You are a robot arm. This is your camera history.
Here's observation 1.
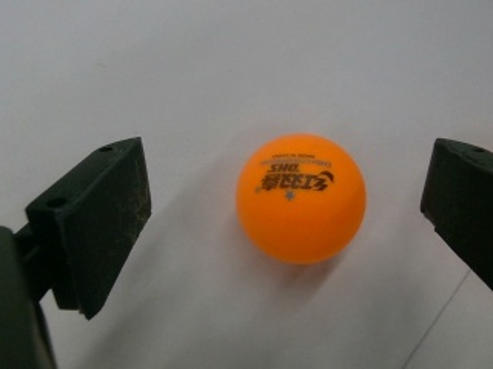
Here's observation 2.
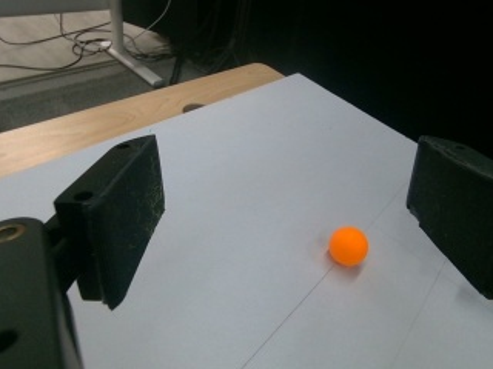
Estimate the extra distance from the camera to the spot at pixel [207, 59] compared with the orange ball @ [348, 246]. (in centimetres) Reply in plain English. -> Around 164.5cm deeper.
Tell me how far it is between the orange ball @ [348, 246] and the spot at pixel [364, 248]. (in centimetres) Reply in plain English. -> Roughly 1.7cm.
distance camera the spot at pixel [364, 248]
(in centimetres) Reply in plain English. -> Looks like 33.1cm.
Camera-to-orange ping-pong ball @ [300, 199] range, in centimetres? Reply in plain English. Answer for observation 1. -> Looks like 8.4cm.
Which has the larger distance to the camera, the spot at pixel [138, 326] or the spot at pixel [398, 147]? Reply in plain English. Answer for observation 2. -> Farther: the spot at pixel [398, 147]
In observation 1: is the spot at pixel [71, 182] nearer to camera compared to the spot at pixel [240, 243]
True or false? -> true
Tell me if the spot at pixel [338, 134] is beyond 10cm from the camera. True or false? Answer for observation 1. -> true
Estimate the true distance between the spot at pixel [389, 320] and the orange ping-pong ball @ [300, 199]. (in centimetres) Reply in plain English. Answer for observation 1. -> Straight line: 6.1cm.
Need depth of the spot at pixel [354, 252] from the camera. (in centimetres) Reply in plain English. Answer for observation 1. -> The camera is 11.8cm from the spot at pixel [354, 252].
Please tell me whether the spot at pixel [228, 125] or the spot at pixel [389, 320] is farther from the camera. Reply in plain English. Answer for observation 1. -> That's the spot at pixel [228, 125].
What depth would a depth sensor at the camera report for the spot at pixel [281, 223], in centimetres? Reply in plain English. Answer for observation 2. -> Approximately 37.6cm.
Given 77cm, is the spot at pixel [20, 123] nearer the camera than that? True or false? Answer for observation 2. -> false
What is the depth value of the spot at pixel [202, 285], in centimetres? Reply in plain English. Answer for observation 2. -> Estimated at 30.5cm.
